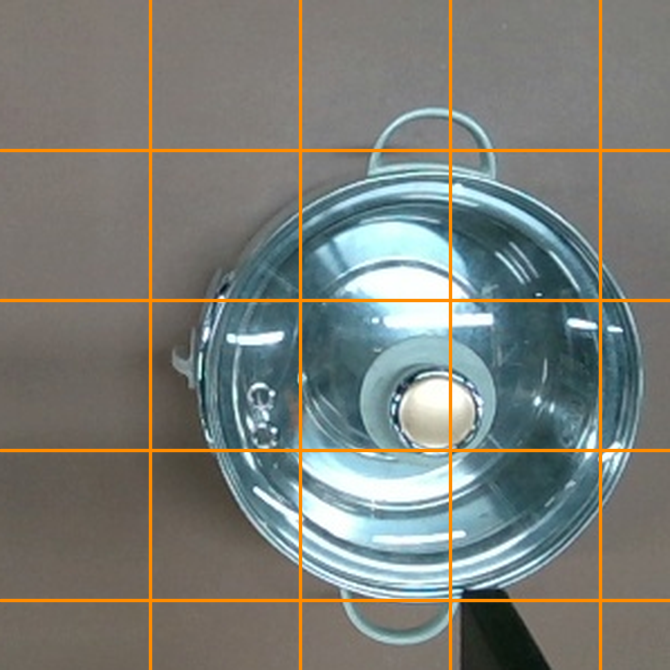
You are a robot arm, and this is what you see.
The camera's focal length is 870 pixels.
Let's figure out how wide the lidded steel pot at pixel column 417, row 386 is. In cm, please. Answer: 24.2 centimeters
